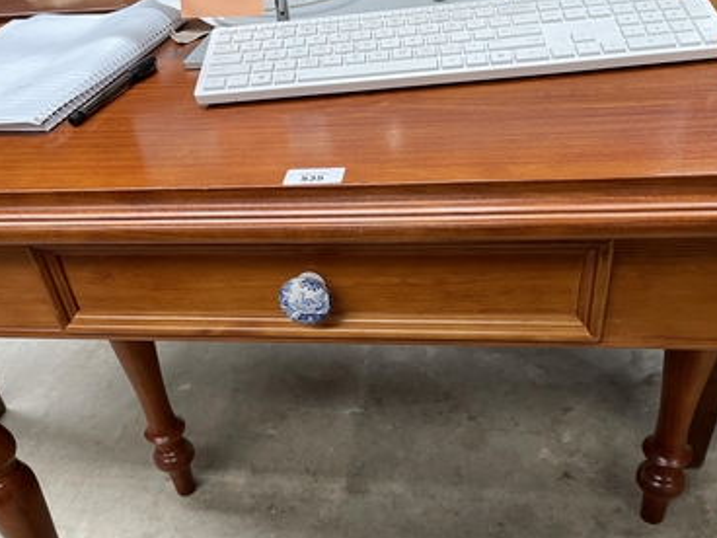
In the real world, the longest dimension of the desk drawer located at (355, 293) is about 39.1 centimeters.
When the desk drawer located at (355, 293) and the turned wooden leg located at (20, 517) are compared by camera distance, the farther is the turned wooden leg.
